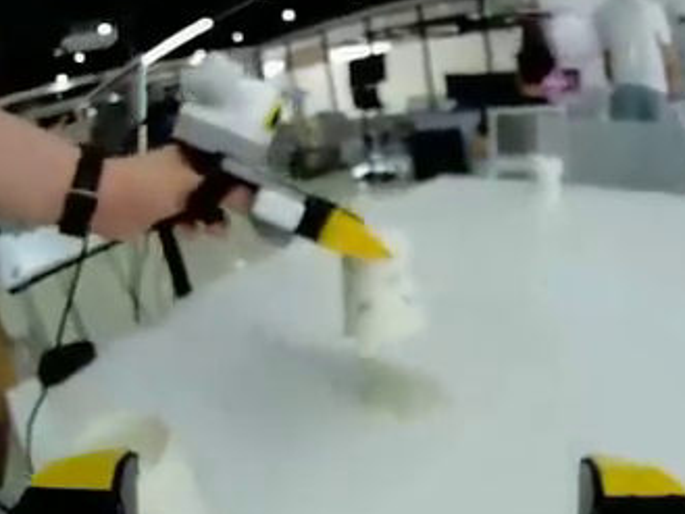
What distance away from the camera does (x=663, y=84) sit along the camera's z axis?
174.7 centimetres

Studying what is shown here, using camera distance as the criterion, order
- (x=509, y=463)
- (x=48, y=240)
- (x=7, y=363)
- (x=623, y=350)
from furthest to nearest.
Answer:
(x=7, y=363), (x=48, y=240), (x=623, y=350), (x=509, y=463)

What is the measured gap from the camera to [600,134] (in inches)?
38.50

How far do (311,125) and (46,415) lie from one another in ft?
16.377

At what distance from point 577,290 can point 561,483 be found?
0.323 metres

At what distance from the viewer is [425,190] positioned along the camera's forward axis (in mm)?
1150

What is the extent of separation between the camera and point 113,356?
54.1 cm

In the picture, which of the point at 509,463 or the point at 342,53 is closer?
the point at 509,463

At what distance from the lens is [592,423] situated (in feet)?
1.000

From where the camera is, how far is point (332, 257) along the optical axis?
776 mm

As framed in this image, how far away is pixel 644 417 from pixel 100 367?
0.623 m

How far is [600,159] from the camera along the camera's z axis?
990 millimetres

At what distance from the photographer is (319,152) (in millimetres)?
5154

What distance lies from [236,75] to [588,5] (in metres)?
5.083

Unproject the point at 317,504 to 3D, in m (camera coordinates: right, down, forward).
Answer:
(-0.019, 0.180, 0.286)

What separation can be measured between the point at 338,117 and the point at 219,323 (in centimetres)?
479.2

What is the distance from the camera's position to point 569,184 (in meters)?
1.033

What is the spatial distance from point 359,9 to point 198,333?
5428 mm

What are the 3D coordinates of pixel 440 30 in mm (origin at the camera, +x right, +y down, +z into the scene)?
(1190, -2808, 4855)

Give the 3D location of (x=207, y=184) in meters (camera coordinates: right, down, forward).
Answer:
(-0.092, -0.050, 0.290)

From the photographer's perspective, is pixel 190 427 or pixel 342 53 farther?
pixel 342 53

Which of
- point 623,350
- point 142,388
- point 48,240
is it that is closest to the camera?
point 623,350

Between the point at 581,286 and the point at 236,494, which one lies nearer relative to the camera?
the point at 236,494
